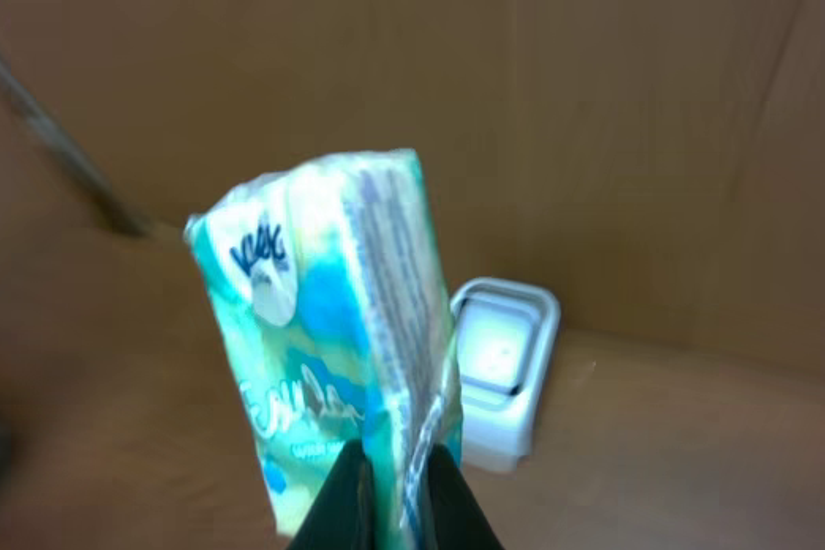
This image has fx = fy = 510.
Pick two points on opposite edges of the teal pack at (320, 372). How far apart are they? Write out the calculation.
Actual size ≈ 4.3 cm
Endpoints: (241, 390), (453, 344)
Size in the image = √((453 - 241)² + (390 - 344)²) = 217 px
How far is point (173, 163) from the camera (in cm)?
58.7
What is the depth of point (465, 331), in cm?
42.4
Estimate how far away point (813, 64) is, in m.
0.257
